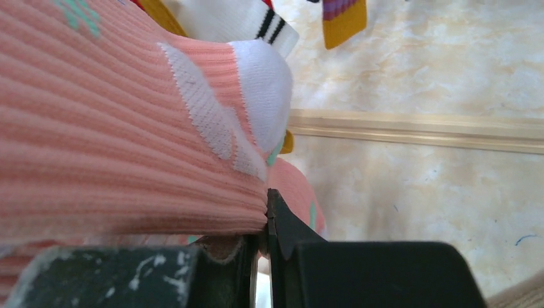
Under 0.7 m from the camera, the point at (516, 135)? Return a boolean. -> True
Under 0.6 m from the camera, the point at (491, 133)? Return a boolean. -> True
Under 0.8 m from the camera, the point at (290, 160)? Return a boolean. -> True
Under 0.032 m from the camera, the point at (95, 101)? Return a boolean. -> False
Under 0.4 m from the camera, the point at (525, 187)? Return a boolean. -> True
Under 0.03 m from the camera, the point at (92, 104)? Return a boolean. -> False
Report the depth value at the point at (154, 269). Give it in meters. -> Roughly 0.032 m.
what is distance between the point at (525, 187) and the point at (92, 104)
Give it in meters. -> Roughly 0.335 m.
